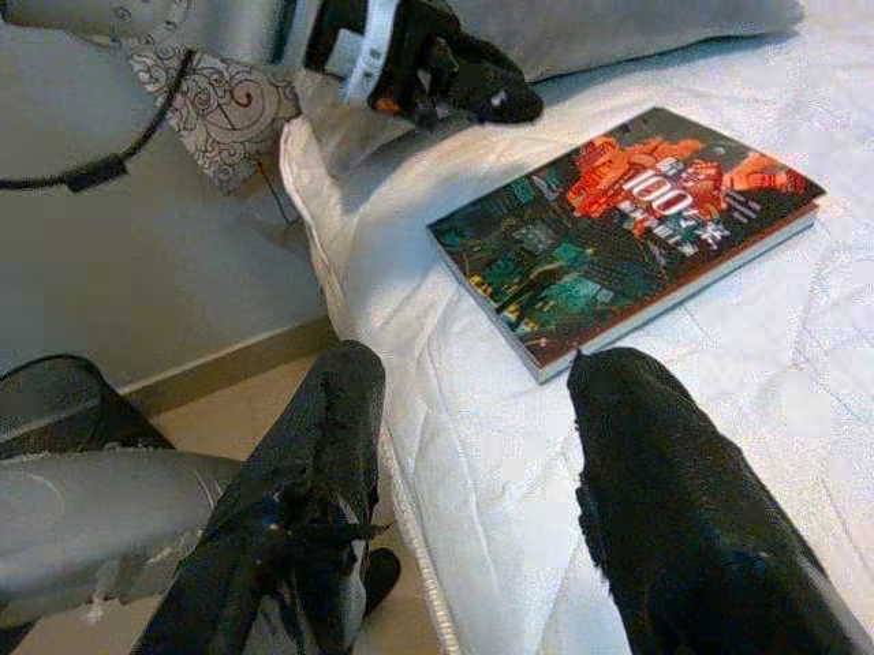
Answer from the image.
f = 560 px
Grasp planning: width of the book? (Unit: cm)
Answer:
Somewhere near 20.4 cm.
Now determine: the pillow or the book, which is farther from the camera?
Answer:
The pillow is the more distant one.
